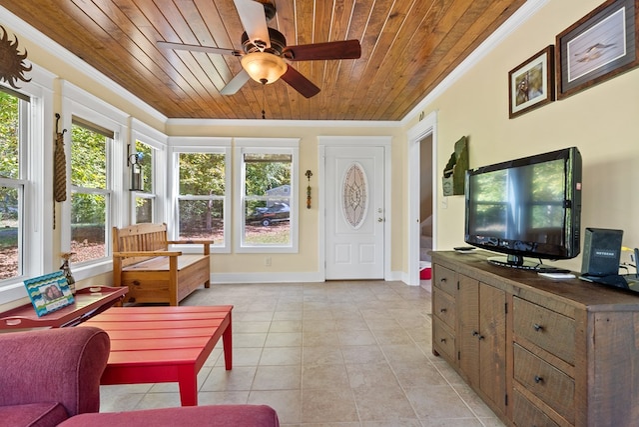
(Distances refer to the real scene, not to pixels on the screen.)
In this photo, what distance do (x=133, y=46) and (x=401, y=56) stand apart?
2.26 m

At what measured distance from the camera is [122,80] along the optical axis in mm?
3166

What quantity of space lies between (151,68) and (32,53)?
836mm

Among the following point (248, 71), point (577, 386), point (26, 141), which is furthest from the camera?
point (26, 141)

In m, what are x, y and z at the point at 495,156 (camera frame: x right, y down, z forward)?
(1.37, -0.44, 2.36)

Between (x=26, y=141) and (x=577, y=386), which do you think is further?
(x=26, y=141)

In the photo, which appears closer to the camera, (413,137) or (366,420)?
(366,420)

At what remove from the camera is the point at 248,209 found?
4672 mm

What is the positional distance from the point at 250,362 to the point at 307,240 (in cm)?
257

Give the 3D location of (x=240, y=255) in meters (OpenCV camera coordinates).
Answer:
(-1.21, 0.64, 4.62)

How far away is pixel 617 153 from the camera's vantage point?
1.45m

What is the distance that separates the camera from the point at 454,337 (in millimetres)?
1993

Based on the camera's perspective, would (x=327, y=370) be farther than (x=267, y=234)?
No

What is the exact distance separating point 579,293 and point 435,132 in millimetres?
2603

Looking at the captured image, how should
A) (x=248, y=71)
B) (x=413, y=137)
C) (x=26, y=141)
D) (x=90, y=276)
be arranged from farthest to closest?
(x=413, y=137) → (x=90, y=276) → (x=26, y=141) → (x=248, y=71)

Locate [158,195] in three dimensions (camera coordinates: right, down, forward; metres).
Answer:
(-2.34, -0.26, 4.39)

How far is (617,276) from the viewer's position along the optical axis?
125 centimetres

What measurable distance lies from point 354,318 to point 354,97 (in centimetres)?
251

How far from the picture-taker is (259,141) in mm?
4559

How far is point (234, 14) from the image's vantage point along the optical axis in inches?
81.4

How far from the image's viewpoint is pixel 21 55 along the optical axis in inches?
85.6

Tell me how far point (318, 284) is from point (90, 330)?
11.6 ft

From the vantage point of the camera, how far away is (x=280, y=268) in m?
4.66
